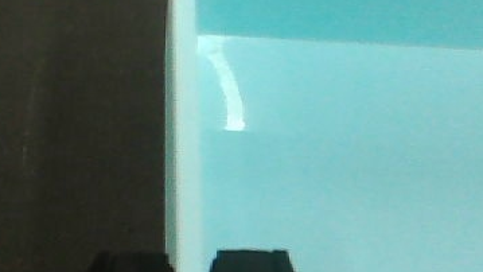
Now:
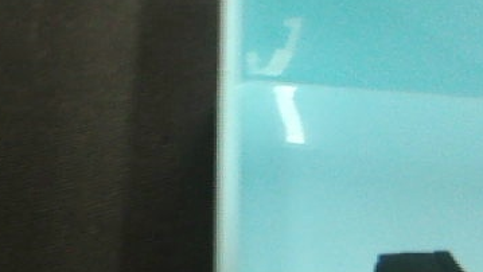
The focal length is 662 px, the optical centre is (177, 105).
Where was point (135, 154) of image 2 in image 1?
[100, 240]
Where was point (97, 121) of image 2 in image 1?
[71, 219]
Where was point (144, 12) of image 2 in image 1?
[100, 135]
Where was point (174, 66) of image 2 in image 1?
[124, 173]
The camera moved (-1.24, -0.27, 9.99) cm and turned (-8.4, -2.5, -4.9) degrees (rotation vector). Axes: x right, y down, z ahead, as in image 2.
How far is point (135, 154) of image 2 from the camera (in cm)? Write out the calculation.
Same point in image 1: (100, 240)
Lens distortion: small
With the camera's turn undone = (100, 240) rotated by (8.4, 2.5, 4.9) degrees = (123, 135)
Shift in y = 135 − 154 = -19 px
Pixels from centre = 135 − 105 = 30 px
Depth = (focal length × move down − pixels from centre × move ahead) ÷ shift = (662 × (-0.27) − 30 × 9.99) ÷ (-19) = (-178.74 − 299.7) ÷ (-19) = -478.44 ÷ (-19) = 25.2 cm
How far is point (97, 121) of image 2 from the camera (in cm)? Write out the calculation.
Same point in image 1: (71, 219)
Lens distortion: small
With the camera's turn undone = (71, 219) rotated by (8.4, 2.5, 4.9) degrees = (97, 113)
Shift in y = 113 − 121 = -8 px, too small to triangulate
Estimated depth ≈ 25.3 cm
